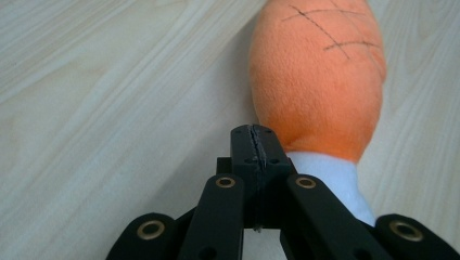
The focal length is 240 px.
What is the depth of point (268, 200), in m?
0.08
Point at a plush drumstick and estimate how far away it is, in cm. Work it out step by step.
Pixel: (318, 69)
Endpoints: (256, 112), (379, 112)
Size in pixels = 379 - 256 = 123 px
Physical size: about 6.4 cm
Distance from the camera = focal length * physical size / size in pixels = 240 * 6.4 / 123 = 12.5 cm
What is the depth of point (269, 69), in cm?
11.8
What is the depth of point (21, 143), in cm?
12.4
